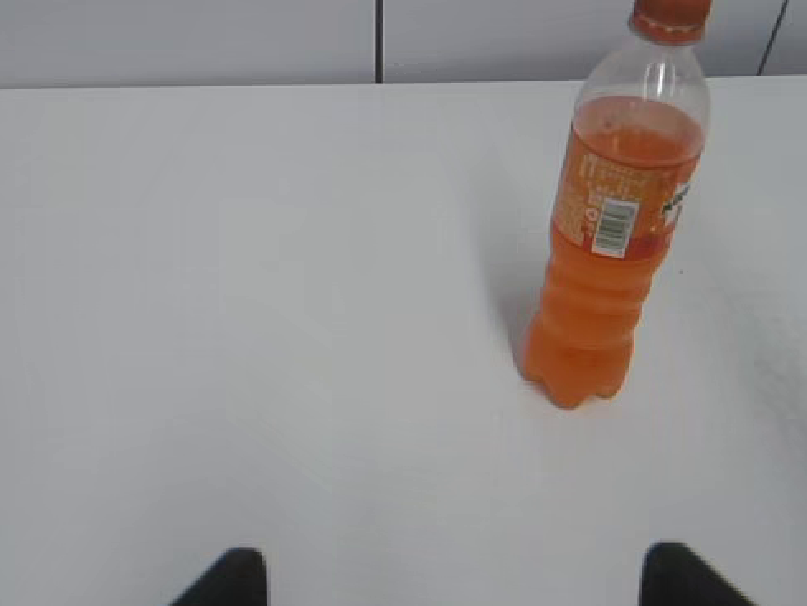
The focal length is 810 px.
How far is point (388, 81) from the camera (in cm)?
65.7
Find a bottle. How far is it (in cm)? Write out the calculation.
Pixel: (641, 119)
Endpoints: (560, 185), (679, 211)
Apparent span = sqrt((679 - 560)^2 + (211 - 185)^2) = 122 px
Actual span: about 5.0 cm
Distance = focal length * actual span / apparent span = 810 * 5.0 / 122 = 33.2 cm
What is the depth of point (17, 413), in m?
0.384
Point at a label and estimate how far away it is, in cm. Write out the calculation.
Pixel: (611, 207)
Endpoints: (560, 187), (678, 213)
Apparent span = sqrt((678 - 560)^2 + (213 - 187)^2) = 121 px
Actual span: about 4.9 cm
Distance = focal length * actual span / apparent span = 810 * 4.9 / 121 = 32.8 cm
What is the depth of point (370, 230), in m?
0.500
